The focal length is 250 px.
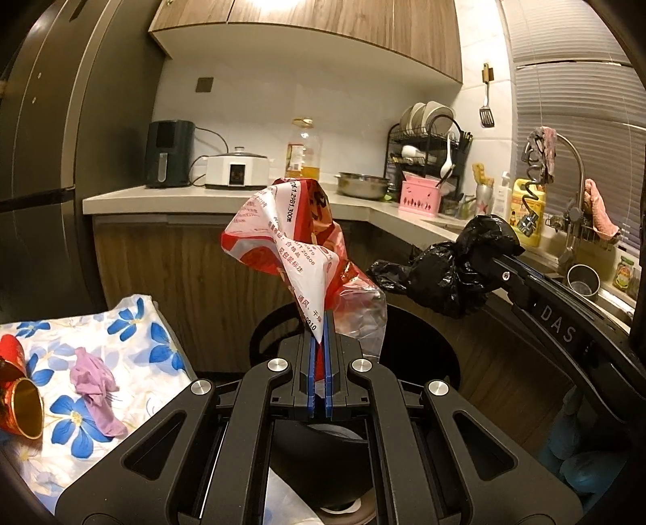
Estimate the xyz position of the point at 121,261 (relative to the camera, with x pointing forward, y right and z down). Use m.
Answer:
(0.625, -0.665, 0.014)

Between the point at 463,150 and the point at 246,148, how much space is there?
1062mm

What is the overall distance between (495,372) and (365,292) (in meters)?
0.35

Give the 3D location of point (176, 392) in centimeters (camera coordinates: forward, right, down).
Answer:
(21.2, -16.3, 15.4)

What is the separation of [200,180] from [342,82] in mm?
913

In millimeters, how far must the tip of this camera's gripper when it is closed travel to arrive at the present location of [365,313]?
29

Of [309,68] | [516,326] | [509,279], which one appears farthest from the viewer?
[309,68]

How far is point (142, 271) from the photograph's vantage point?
0.66m

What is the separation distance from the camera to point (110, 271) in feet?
2.04

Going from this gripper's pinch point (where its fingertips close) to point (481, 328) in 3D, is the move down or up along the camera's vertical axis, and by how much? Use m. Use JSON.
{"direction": "down", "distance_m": 0.088}

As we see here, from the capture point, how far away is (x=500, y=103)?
69.6 centimetres

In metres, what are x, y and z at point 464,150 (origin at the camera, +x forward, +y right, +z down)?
(0.951, 0.690, -0.509)

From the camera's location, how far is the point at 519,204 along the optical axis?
640mm

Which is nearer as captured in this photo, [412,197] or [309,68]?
[412,197]

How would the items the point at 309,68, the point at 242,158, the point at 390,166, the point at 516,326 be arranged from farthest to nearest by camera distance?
the point at 390,166, the point at 309,68, the point at 242,158, the point at 516,326

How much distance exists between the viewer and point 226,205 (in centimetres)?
65.7

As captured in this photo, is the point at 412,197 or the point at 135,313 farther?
the point at 412,197

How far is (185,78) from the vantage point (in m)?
0.88

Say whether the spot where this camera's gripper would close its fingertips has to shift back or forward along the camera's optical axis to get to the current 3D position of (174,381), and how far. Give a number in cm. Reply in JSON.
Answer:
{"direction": "forward", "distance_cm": 9.6}

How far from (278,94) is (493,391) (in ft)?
4.59

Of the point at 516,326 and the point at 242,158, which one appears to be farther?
the point at 242,158

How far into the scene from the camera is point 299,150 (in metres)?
0.97

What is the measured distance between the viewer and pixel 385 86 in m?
1.15

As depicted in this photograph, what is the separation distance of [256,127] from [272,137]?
0.10 m

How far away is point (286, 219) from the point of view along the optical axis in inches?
5.31

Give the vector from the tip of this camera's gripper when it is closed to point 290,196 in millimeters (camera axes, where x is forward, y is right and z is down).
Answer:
(7, -17, -69)

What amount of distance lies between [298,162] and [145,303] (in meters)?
0.83
